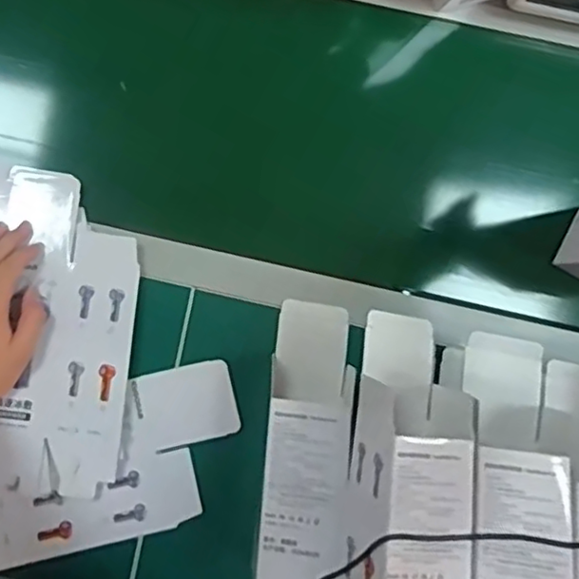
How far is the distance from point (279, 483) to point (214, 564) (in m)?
0.121

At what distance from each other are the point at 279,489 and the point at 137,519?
150 millimetres

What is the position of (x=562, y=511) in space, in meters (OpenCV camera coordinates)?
(0.190, 0.153, 0.553)

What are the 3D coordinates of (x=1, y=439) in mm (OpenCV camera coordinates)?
(-273, 139, 570)

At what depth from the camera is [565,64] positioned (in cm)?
118.0

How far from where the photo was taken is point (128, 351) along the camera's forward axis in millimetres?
595

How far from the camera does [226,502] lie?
2.072ft

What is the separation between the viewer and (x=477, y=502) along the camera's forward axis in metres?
0.539

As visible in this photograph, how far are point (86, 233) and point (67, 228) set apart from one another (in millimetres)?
20

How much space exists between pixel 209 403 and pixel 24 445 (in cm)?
17.9

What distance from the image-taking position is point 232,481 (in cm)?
63.3

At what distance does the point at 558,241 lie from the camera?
72.2 centimetres

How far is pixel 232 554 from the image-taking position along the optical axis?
62.9 centimetres

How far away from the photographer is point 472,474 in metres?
0.538

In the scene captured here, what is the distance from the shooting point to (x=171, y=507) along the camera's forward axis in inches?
24.61

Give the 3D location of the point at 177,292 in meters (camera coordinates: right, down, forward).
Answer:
(-0.118, 0.001, 0.623)

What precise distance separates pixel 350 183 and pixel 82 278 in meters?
0.428
